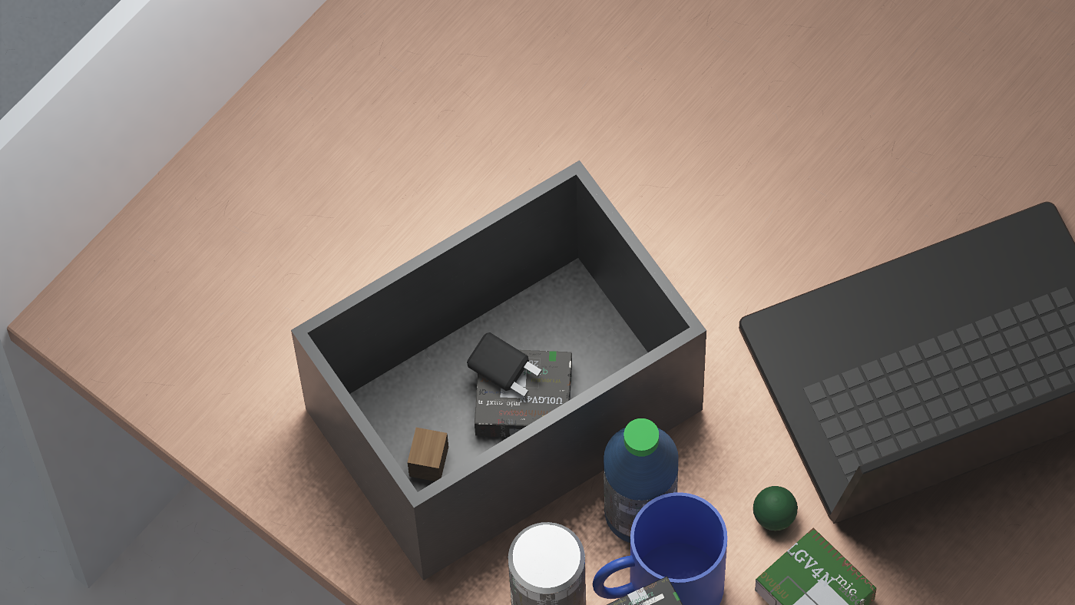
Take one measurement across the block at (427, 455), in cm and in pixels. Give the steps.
True size ≈ 4.4 cm
Endpoints: (423, 478), (432, 430)
Size in pixels = sqrt((432 - 423)^2 + (478 - 430)^2) = 49 px
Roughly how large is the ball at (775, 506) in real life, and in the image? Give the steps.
True size ≈ 3.9 cm
Endpoints: (775, 486), (775, 530)
Size in pixels = 530 - 486 = 44 px
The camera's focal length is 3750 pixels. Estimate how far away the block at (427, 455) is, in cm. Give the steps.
Distance from the camera = focal length * true size / size in pixels = 3750 * 4.4 / 49 = 336.7 cm
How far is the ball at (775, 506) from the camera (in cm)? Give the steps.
Distance from the camera = focal length * true size / size in pixels = 3750 * 3.9 / 44 = 332.4 cm
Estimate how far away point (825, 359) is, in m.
3.40
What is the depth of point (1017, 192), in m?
3.49
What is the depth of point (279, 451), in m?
3.39
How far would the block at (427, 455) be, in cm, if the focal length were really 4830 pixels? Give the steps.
Distance from the camera = focal length * true size / size in pixels = 4830 * 4.4 / 49 = 433.7 cm
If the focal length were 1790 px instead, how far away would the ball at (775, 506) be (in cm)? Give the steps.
Distance from the camera = focal length * true size / size in pixels = 1790 * 3.9 / 44 = 158.7 cm
